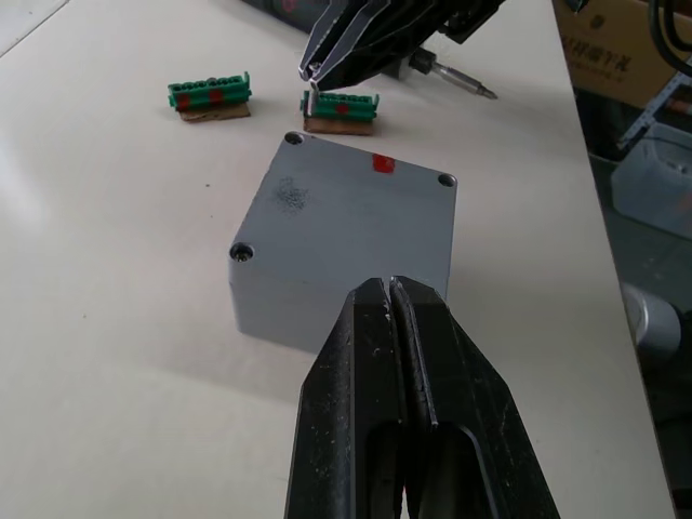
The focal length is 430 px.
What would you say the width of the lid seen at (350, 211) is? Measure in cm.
It's about 7.8 cm across.
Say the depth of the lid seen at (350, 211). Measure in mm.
Looks like 170 mm.
